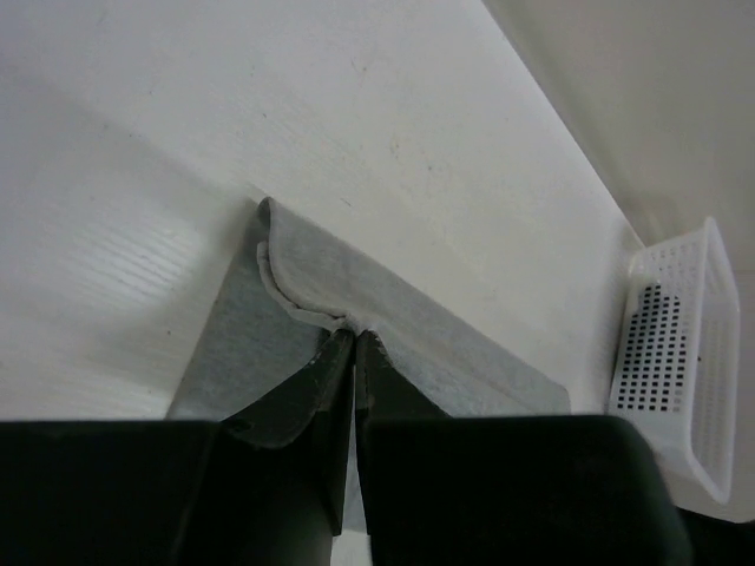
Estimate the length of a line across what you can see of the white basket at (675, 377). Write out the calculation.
Actual size ≈ 32.1 cm
Edge pixels: (669, 468), (680, 236)
Apparent size = √((680 − 669)² + (468 − 236)²) = 232 px
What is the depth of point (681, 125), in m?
0.544
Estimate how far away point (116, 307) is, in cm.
21.4
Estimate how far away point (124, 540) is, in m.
0.029
